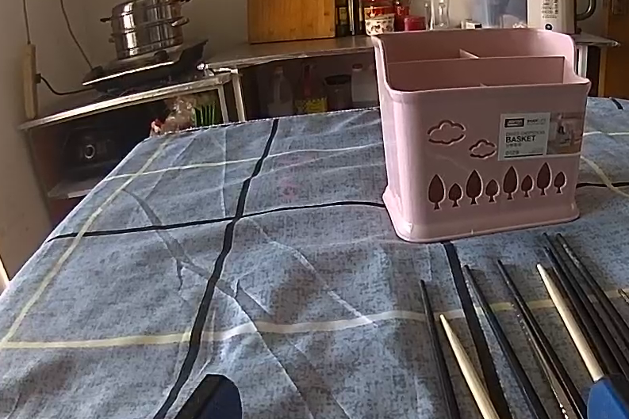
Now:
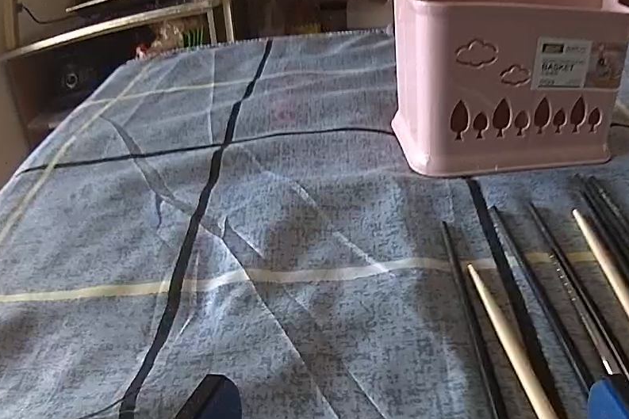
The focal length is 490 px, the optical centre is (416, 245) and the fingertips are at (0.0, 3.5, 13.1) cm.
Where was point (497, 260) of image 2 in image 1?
[466, 310]
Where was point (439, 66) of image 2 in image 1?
[414, 147]
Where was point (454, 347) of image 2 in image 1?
[423, 381]
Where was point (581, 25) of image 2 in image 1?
[539, 99]
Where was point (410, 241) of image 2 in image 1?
[392, 297]
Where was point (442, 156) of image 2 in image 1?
[422, 224]
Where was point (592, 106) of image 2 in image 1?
[557, 170]
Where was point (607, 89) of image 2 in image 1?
[569, 154]
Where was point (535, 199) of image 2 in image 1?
[504, 258]
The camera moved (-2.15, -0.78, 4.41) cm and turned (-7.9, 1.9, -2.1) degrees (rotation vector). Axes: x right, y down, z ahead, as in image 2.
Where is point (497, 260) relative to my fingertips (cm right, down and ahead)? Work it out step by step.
Match in image 1: (466, 310)
Lens distortion: small
Corrected for the turn = (466, 310) rotated by (7.9, -1.9, 2.1) degrees = (448, 243)
Parallax in x = 448 - 497 = -49 px
Pixels from centre = 448 - 416 = 32 px
Depth = (focal length · move right - pixels from centre · move ahead) / parallax = (490 · (-2.15) - 32 · 4.41) / (-49) = (-1053.5 - 141.12) / (-49) = -1194.62 / (-49) = 24.4 cm
Right of the camera = (x - centre x) · depth / focal length = (497 - 416) · 24.4 / 490 = 4.0 cm
Down from the camera = (y - centre y) · depth / focal length = (260 - 245) · 24.4 / 490 = 0.7 cm
Offset = (right, down, depth) - fingertips = (4.0, 0.7, 24.4) - (0.0, 3.5, 13.1) = (4.0, -2.8, 11.3) cm
If I closed now, would that point be between the fingertips? no
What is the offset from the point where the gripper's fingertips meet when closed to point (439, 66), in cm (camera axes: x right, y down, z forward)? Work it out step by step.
Match in image 1: (414, 147)
Lens distortion: small
Corrected for the turn = (414, 147) rotated by (7.9, -1.9, 2.1) degrees = (402, 74)
Parallax in x = 402 - 439 = -37 px
Pixels from centre = 402 - 416 = -14 px
Depth = (focal length · move right - pixels from centre · move ahead) / parallax = (490 · (-2.15) - (-14) · 4.41) / (-37) = (-1053.5 - (-61.74)) / (-37) = -991.76 / (-37) = 26.8 cm
Right of the camera ≈ 1.3 cm
Down from the camera ≈ -10.3 cm
Offset = (right, down, depth) - fingertips = (1.3, -10.3, 26.8) - (0.0, 3.5, 13.1) = (1.3, -13.8, 13.7) cm
If I closed now, would that point be between the fingertips? no
